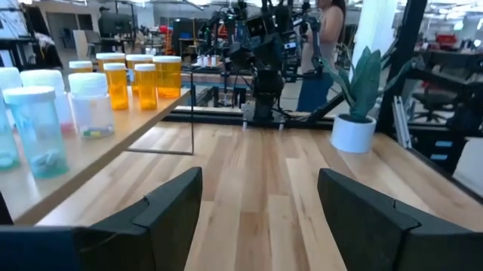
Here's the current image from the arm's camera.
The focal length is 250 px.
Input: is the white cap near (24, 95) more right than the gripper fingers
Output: No
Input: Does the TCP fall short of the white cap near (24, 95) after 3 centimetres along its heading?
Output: Yes
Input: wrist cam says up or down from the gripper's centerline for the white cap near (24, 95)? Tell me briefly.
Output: Go up to aim at the white cap near (24, 95).
